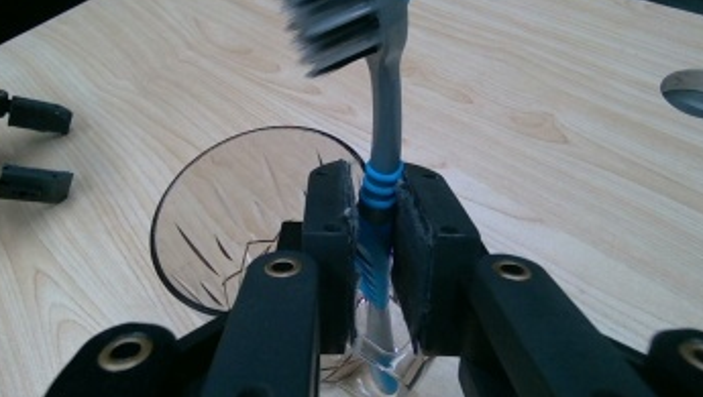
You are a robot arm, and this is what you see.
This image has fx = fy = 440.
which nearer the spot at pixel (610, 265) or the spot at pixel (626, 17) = the spot at pixel (610, 265)
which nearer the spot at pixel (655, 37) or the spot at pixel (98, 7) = the spot at pixel (655, 37)
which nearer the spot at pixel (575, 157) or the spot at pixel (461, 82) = the spot at pixel (575, 157)
